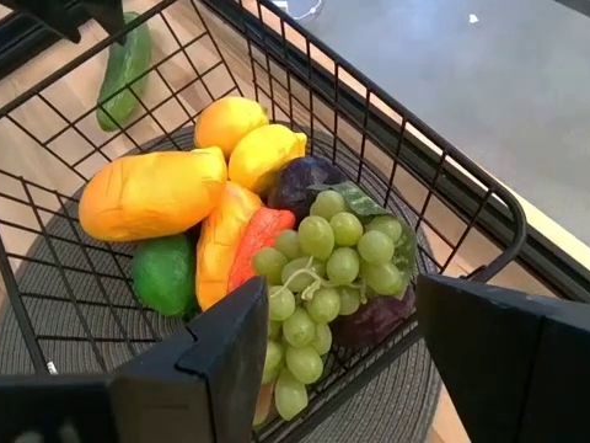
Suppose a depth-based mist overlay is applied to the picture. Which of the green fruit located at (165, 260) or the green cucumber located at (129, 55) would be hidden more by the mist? The green cucumber.
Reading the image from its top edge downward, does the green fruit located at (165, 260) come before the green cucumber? No.
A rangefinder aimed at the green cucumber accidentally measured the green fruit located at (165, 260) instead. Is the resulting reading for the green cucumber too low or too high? Too low.
